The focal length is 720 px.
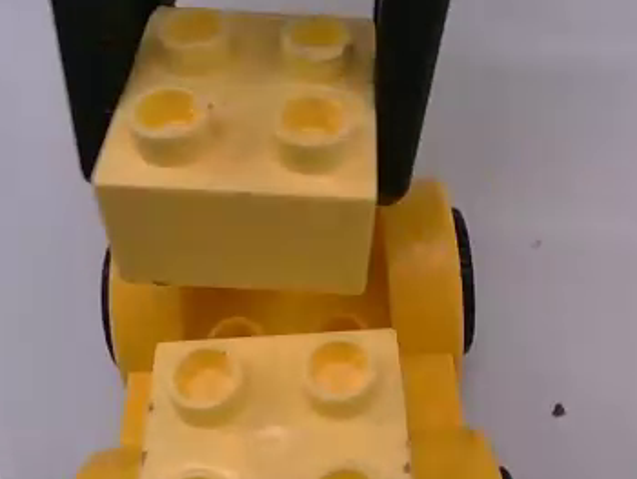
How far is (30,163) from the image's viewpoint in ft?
0.570

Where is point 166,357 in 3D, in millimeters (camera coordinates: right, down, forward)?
(-19, 15, 90)

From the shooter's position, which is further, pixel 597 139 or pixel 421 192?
pixel 597 139

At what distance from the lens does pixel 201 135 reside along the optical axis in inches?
3.19

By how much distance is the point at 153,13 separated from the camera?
96 mm

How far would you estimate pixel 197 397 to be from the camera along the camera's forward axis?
0.089 metres

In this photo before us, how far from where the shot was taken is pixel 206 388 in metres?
0.089

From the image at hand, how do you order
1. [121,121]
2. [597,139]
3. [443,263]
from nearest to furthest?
1. [121,121]
2. [443,263]
3. [597,139]

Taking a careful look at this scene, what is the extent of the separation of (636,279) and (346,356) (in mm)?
79

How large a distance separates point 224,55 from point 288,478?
5.2 centimetres

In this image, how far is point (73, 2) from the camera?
8.4 cm

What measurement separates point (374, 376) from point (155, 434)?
0.087ft

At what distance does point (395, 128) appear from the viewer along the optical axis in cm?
8.8

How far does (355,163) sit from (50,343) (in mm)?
87

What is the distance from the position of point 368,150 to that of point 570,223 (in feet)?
0.274

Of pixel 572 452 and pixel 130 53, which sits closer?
pixel 130 53

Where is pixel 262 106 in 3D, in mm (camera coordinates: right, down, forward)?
(-7, -16, 87)

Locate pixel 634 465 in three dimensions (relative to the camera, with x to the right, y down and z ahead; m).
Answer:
(0.053, 0.038, 0.118)

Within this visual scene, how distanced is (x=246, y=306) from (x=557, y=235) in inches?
2.82

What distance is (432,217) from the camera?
0.374 ft

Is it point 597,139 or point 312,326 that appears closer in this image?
point 312,326

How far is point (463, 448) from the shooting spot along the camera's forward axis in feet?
0.297

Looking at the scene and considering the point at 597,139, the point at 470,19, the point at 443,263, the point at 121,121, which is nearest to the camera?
the point at 121,121
